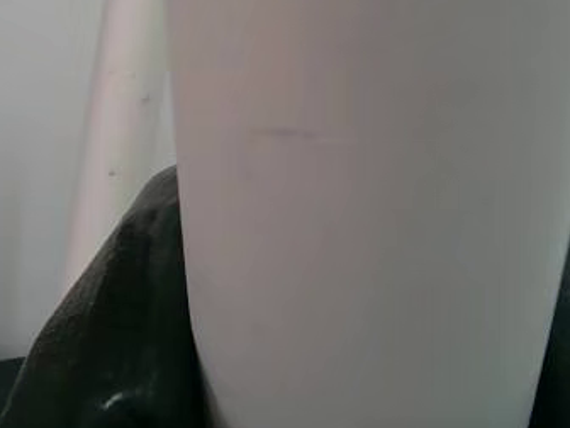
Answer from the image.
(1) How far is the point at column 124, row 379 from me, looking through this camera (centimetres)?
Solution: around 5.7 cm
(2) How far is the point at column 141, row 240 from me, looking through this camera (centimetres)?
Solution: around 6.7 cm
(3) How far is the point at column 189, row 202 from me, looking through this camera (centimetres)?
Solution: around 6.1 cm
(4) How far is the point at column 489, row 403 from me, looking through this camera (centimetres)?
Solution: around 6.0 cm
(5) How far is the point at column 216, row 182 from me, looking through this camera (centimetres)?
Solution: around 5.7 cm
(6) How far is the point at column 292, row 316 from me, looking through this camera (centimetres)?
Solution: around 5.7 cm
